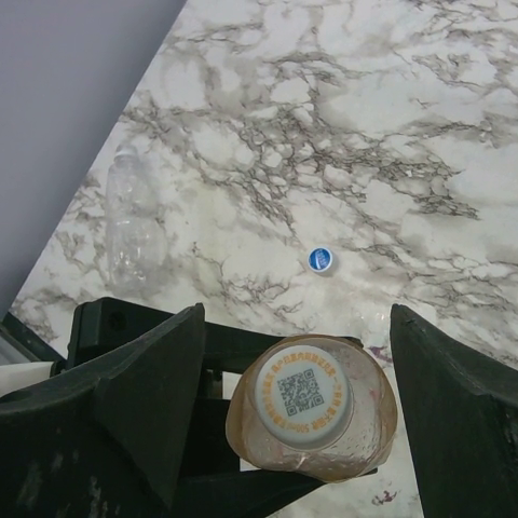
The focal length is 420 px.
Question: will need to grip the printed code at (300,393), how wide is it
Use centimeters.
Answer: 1.1 cm.

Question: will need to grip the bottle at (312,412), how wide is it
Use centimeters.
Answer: 6.7 cm.

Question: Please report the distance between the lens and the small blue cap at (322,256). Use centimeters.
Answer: 46.4 cm.

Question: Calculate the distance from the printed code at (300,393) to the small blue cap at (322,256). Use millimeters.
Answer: 340 mm.

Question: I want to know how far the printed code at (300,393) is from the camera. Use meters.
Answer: 0.127 m.

